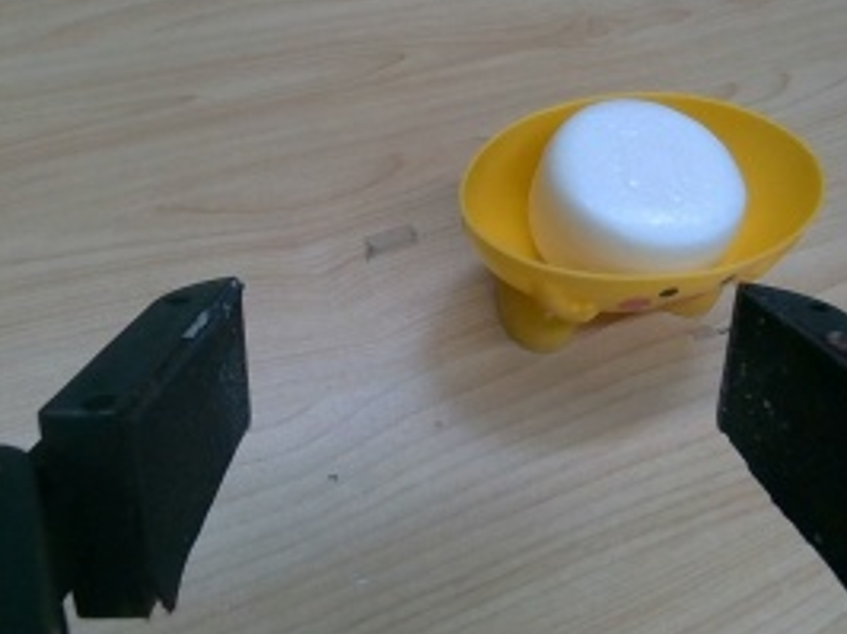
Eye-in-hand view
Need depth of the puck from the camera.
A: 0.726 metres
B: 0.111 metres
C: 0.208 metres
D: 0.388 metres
C: 0.208 metres
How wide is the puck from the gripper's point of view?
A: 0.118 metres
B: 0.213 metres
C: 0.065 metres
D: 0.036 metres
C: 0.065 metres
